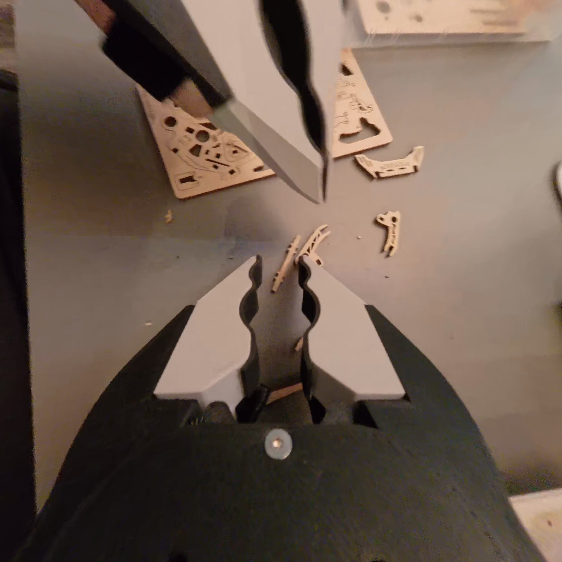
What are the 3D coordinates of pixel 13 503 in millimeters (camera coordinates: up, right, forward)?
(-111, -133, 118)

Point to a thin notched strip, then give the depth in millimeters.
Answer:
(286,264), 158 millimeters

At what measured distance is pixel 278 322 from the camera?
0.152 m

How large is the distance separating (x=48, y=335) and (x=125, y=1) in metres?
0.155

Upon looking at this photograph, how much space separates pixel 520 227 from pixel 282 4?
9.05 inches

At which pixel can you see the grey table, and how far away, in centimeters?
(121, 243), 14.7 centimeters

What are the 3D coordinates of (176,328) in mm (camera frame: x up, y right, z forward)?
(-17, -37, 83)

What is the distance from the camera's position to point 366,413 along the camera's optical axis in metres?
0.061

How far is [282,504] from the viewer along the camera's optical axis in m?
0.041

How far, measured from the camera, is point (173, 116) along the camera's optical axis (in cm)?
16.4

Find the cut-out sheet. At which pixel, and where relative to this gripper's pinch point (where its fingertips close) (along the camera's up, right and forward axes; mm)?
[197, 158], offset (69, -57, 8)

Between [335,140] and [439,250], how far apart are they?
0.377 feet

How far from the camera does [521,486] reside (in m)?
0.154

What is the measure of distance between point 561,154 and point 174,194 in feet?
1.089

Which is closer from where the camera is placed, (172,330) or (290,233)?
(172,330)

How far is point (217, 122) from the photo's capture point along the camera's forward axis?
0.109 metres

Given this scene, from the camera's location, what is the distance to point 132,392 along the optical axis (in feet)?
0.206

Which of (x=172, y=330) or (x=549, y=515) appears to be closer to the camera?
(x=172, y=330)

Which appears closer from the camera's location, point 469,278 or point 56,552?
point 56,552

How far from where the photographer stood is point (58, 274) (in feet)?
0.453
